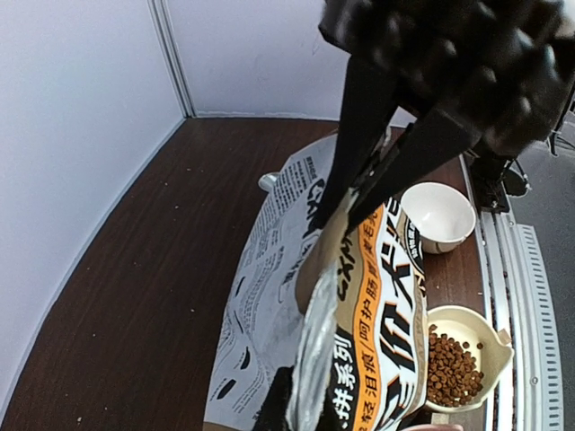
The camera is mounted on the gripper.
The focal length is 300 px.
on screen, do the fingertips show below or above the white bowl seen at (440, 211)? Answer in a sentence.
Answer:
In the picture, the fingertips are below the white bowl seen at (440, 211).
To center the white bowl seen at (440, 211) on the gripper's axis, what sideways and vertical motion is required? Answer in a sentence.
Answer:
In the end effector's frame, pointing the fingers straight at the white bowl seen at (440, 211) calls for a shift of 22.8 cm right and 7.7 cm down.
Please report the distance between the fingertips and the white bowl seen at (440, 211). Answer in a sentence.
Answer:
The white bowl seen at (440, 211) is located 42.8 cm from the end effector's fingertips.
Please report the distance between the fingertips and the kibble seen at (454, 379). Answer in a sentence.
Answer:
The kibble seen at (454, 379) is located 28.0 cm from the end effector's fingertips.
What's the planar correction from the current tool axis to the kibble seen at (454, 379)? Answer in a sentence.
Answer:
The sideways and vertical offset from the gripper's axis to the kibble seen at (454, 379) is 17.5 cm right and 18.4 cm down.
